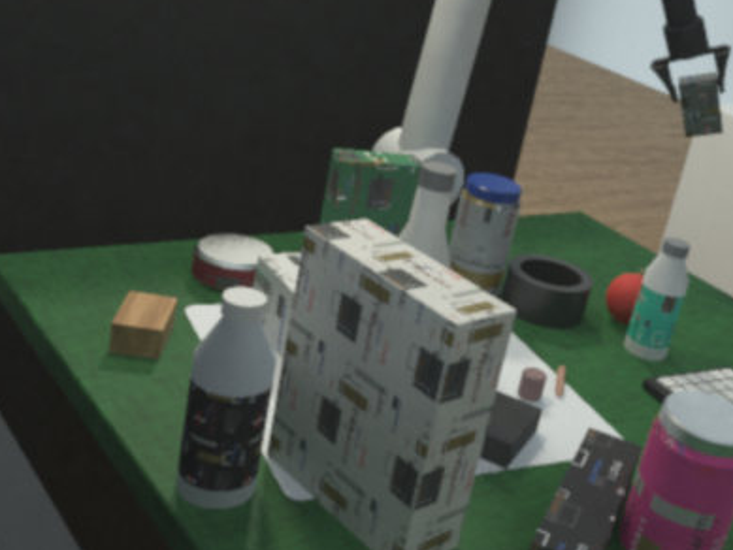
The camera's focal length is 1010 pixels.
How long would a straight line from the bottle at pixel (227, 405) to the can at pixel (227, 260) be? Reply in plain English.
About 36.8 centimeters apart.
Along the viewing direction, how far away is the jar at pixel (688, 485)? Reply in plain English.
Maybe 73.3 centimeters.
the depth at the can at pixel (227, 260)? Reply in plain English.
Looks like 108.7 centimeters.
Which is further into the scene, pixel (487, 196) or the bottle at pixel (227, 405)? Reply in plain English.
I'd go with pixel (487, 196).
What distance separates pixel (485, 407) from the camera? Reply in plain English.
Approximately 71.4 centimeters.
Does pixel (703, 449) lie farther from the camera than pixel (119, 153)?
No.
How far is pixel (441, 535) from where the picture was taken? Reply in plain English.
74.8 centimeters, roughly.
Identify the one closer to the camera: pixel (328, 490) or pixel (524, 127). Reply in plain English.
Pretty sure it's pixel (328, 490).
